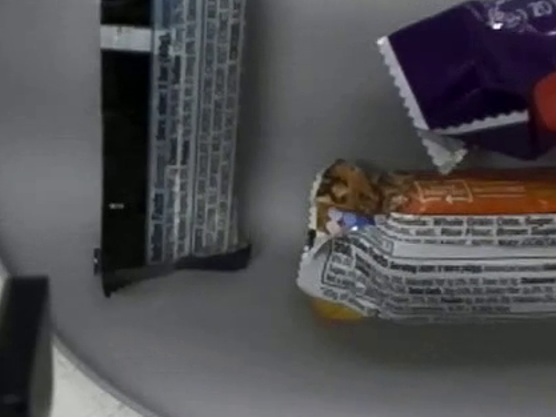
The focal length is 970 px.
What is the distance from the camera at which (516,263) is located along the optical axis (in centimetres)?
27.3

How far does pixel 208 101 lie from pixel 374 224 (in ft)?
0.191

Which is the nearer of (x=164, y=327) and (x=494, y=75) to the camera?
(x=494, y=75)

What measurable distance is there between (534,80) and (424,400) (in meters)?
0.124

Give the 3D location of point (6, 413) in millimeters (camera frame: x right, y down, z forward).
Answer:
(-31, 24, 109)

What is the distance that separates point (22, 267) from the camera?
279 mm

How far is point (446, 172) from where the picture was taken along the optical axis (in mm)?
265

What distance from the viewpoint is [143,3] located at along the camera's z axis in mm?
236

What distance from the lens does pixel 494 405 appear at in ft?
1.071

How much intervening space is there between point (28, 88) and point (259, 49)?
63 mm

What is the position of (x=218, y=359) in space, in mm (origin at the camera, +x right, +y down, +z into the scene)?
(-20, 48, 310)

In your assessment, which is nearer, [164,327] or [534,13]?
[534,13]

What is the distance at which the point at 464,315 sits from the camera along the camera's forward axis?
281 mm

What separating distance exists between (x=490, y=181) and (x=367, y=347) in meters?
0.072

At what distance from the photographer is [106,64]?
24.4 cm

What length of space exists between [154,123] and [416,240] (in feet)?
0.251

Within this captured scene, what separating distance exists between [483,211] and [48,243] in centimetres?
12.1

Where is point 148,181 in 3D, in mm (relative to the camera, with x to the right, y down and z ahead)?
(-35, -7, 261)

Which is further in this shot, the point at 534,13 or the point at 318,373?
the point at 318,373

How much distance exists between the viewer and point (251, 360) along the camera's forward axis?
312mm

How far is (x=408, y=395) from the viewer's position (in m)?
0.324
